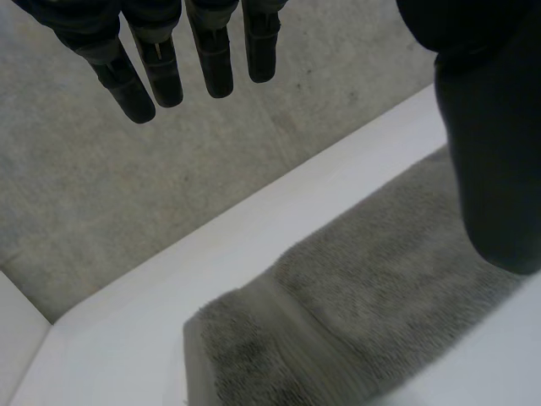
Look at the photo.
- Depth reading at the spot at pixel (65, 214) (centimetres)?
- The spot at pixel (65, 214) sits about 60.4 cm away.
- From where this photo was taken, how far away is the spot at pixel (81, 288) (centimetres)?
- Estimated at 63.5 cm.
- Check: the spot at pixel (346, 18) nearer than 100 cm to camera? (yes/no)
- yes
- Which sits closer to the camera, the spot at pixel (321, 248) or the spot at pixel (461, 393), in this frame?
- It looks like the spot at pixel (461, 393) is nearer.
- How far is the spot at pixel (267, 153) from me, looking through this camera (centimetres)?
- Roughly 71.8 cm.
- For this image, determine the depth of the spot at pixel (210, 103). Answer in centimetres.
- That's 65.9 cm.
